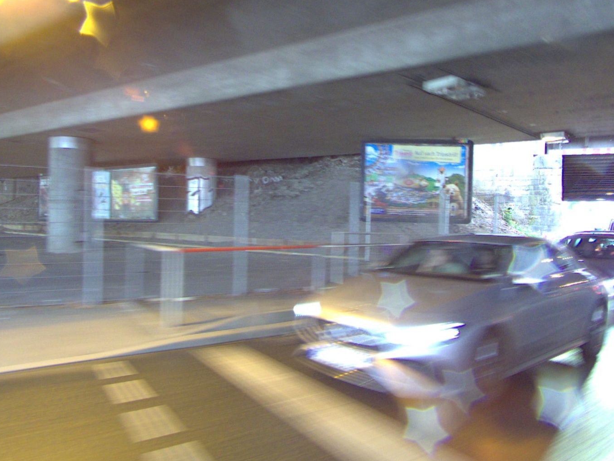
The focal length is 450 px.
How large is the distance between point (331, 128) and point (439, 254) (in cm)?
994

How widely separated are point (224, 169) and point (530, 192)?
16900 millimetres

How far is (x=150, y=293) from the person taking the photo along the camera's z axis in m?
7.99

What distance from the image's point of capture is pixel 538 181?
21.6 meters

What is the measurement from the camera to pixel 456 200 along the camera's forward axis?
16784 mm

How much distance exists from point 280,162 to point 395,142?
1087 cm

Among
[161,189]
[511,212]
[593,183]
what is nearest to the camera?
[511,212]

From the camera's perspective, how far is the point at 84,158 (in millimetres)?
16358

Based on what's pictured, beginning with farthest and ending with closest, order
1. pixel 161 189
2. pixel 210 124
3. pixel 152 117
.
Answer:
pixel 161 189
pixel 210 124
pixel 152 117

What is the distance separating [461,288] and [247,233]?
14.8m

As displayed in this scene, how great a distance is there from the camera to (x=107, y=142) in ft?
58.0

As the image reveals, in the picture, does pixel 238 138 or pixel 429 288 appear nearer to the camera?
pixel 429 288

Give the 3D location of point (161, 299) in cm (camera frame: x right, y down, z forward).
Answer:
(-246, 112, 736)

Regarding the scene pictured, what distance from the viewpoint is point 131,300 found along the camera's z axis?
698 cm

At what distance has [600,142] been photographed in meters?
21.3

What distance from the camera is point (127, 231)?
855 inches

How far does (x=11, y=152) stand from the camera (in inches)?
813

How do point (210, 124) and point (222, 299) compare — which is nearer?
point (222, 299)

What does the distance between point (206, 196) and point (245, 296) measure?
51.4 ft

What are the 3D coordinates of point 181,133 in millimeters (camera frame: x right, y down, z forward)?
(-4507, -3349, 15649)

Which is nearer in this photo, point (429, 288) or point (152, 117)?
point (429, 288)

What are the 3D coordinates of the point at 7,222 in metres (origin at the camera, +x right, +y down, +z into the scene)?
(-20.05, -0.53, 28.01)

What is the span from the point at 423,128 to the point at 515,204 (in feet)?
29.8
